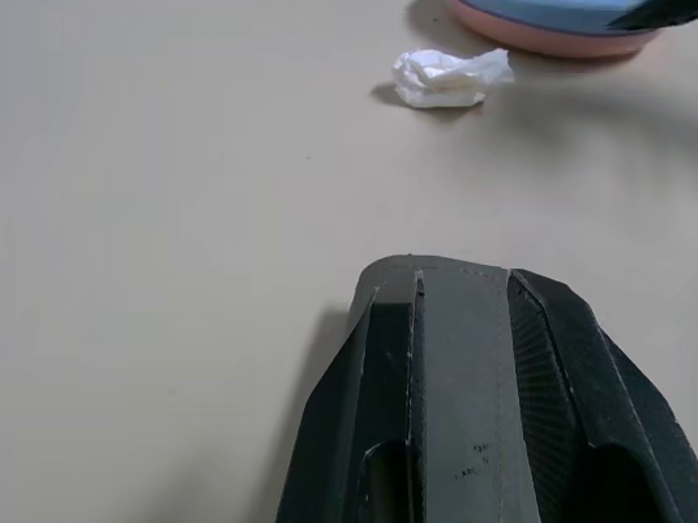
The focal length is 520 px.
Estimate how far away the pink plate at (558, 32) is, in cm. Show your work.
Physical size ≈ 13.8 cm
Opposite edges: (453, 9), (636, 50)
Apparent size = √((636 - 453)² + (50 - 9)²) = 188 px
Depth = focal length · physical size / apparent size = 520 · 13.8 / 188 = 38.2 cm
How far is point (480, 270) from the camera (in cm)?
17.0
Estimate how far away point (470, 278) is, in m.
0.17
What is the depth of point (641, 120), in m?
0.32
